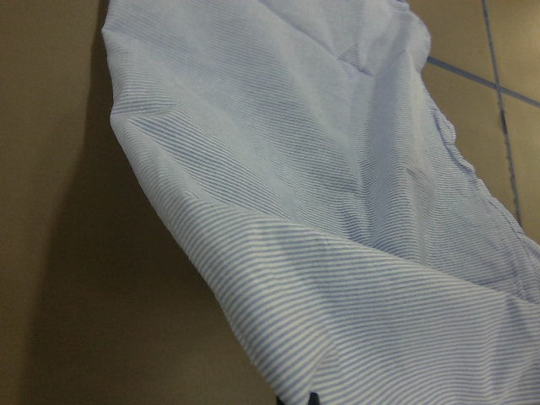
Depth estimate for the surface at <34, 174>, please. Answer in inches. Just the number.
9.7

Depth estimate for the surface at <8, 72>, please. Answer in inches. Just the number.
9.7

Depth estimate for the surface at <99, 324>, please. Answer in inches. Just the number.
9.8

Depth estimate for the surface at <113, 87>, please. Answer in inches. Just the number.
10.4

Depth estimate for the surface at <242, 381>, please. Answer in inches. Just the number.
11.5

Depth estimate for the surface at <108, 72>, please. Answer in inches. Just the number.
11.1

